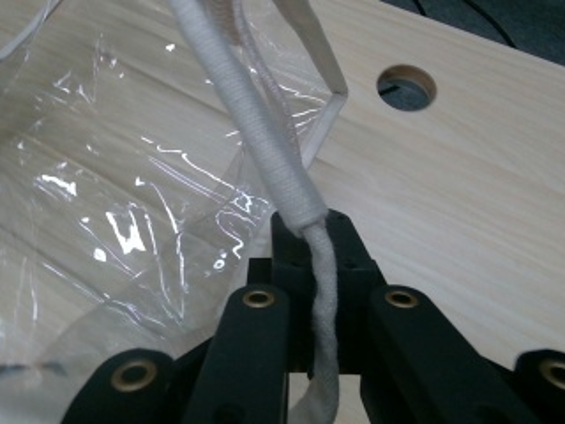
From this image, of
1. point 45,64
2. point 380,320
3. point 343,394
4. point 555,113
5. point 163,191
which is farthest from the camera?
point 45,64

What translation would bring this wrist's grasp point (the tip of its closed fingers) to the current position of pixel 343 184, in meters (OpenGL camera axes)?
(0.039, 0.027, -0.175)

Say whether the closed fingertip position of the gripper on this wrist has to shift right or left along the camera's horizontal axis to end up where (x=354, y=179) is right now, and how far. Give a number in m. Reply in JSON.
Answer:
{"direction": "right", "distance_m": 0.047}

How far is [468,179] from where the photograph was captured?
0.289m

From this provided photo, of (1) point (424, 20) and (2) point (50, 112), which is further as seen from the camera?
(1) point (424, 20)

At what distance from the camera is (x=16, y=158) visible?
0.973ft

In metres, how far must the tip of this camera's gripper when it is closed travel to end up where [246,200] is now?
0.173

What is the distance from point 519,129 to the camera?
1.001 ft

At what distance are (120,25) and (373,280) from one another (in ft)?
1.208

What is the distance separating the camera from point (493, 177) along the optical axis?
0.289 m

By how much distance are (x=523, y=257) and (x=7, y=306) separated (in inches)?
13.92

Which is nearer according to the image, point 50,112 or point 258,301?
point 258,301

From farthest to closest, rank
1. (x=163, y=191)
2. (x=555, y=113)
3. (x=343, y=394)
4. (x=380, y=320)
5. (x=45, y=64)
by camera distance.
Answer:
(x=45, y=64) > (x=555, y=113) > (x=163, y=191) > (x=343, y=394) > (x=380, y=320)

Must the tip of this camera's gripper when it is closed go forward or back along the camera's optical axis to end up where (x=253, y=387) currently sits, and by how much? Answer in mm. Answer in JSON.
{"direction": "back", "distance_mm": 60}

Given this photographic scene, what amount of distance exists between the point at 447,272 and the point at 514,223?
0.211 feet

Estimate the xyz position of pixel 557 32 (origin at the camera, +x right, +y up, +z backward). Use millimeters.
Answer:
(835, 546, -1175)

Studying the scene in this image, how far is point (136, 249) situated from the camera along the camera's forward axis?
0.268 m

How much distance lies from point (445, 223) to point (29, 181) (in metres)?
0.313

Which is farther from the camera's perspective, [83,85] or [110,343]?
[83,85]

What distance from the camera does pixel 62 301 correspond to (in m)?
0.256

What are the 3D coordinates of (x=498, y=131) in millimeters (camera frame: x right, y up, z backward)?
(170, 63, -304)

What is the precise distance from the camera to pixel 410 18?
351mm

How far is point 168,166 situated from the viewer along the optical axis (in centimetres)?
29.3

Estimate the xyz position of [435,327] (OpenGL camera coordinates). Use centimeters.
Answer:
(2.6, -2.0, -6.6)

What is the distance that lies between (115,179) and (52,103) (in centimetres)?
9.8

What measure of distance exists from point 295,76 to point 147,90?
0.413ft

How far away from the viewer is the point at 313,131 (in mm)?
304
